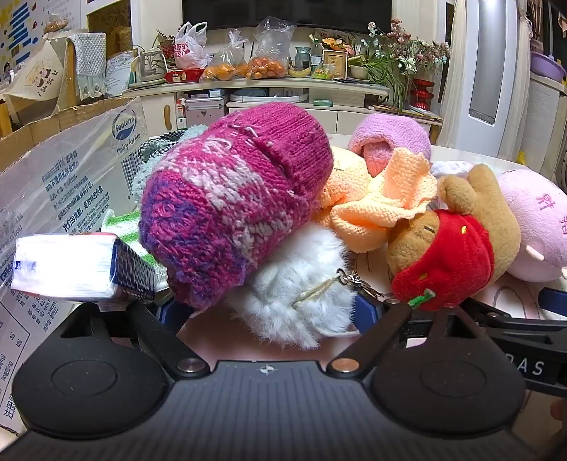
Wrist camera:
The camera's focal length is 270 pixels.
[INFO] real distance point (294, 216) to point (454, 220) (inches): 3.2
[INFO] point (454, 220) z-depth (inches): 4.2
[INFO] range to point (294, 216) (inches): 3.7
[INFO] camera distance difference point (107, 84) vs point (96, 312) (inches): 40.2
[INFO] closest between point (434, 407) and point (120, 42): point (434, 407)
